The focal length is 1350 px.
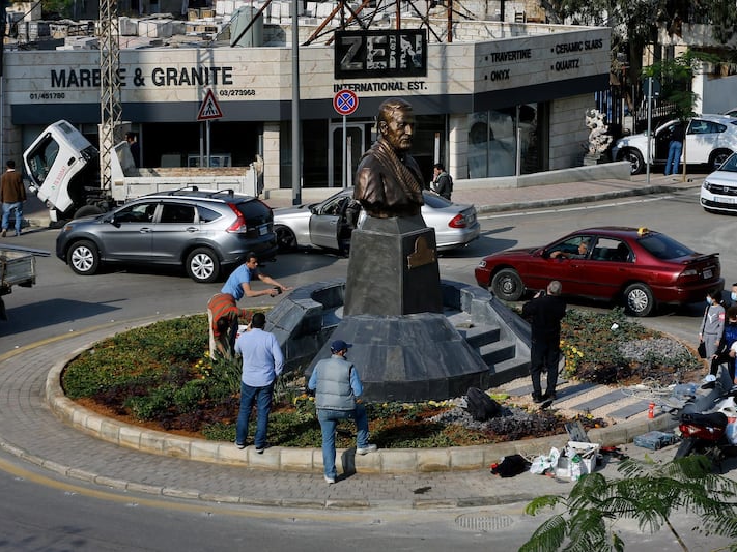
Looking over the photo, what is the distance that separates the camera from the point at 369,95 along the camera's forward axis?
33438 mm

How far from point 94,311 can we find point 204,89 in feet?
40.8

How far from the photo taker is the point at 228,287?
17.1m

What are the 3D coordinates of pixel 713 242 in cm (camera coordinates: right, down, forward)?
(688, -66, 2680)

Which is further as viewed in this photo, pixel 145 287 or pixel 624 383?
pixel 145 287

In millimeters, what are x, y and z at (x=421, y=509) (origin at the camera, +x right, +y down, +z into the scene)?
(494, 2181, 12598)

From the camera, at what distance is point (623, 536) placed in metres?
11.6

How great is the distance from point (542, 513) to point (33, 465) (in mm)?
5364

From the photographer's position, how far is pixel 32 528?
39.6 feet

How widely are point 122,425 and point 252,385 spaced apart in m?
1.97

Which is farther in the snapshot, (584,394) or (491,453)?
(584,394)

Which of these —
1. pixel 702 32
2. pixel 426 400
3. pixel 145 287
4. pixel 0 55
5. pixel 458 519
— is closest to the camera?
pixel 458 519

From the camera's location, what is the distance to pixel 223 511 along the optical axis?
497 inches

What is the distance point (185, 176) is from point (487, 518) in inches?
724

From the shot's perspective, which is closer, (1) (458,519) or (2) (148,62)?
(1) (458,519)

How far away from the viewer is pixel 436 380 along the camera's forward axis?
15.5 m

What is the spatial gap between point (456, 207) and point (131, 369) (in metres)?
9.85

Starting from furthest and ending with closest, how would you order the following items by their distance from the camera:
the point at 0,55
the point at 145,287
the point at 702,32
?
the point at 702,32
the point at 0,55
the point at 145,287

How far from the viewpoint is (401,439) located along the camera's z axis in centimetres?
1408

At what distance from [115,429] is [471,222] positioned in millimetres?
12163

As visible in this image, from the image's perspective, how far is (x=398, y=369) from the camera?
610 inches

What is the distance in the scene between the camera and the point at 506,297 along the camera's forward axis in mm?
22061

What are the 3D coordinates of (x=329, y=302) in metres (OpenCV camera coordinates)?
(-0.53, 0.36, 18.10)
